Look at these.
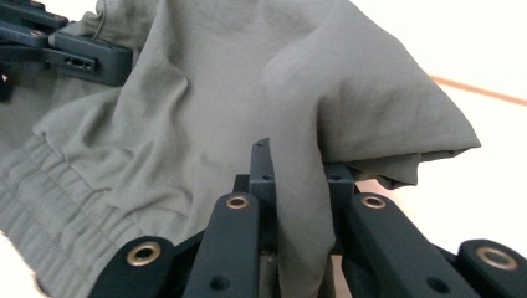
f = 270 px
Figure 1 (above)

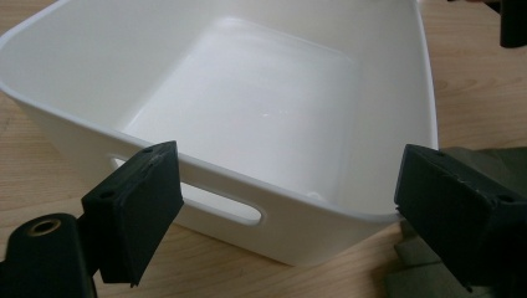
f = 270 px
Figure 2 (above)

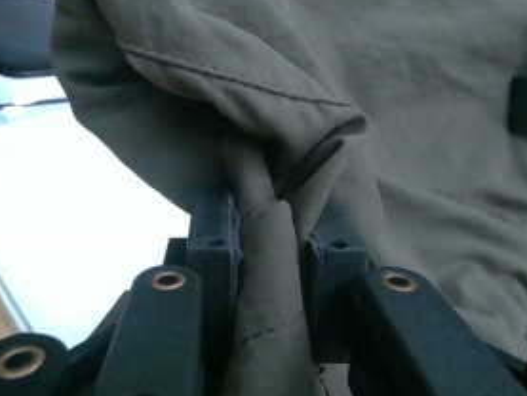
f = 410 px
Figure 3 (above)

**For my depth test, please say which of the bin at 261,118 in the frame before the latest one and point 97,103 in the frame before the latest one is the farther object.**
the bin at 261,118 in the frame before the latest one

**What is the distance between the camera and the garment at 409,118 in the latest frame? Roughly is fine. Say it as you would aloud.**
eighteen centimetres

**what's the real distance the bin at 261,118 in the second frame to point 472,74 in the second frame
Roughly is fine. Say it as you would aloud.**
thirty-one centimetres

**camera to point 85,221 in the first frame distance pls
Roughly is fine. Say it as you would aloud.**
sixteen centimetres

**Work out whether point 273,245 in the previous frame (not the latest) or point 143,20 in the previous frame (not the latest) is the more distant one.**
point 143,20 in the previous frame (not the latest)

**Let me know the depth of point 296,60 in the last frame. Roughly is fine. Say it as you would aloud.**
twelve centimetres

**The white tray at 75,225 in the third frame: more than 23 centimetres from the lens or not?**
yes

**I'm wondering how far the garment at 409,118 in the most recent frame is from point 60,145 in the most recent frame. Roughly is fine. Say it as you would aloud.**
twenty-four centimetres

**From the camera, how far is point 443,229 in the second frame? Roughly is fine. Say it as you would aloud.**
seven centimetres

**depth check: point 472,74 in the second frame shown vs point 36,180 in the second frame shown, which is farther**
point 472,74 in the second frame shown

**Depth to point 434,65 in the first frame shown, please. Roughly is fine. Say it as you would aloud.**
eighteen centimetres

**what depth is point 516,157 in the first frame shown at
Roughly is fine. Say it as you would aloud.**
sixteen centimetres

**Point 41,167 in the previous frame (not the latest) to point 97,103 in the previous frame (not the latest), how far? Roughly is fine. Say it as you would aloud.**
six centimetres

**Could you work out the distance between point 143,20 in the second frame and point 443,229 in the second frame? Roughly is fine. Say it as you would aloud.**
twenty-three centimetres

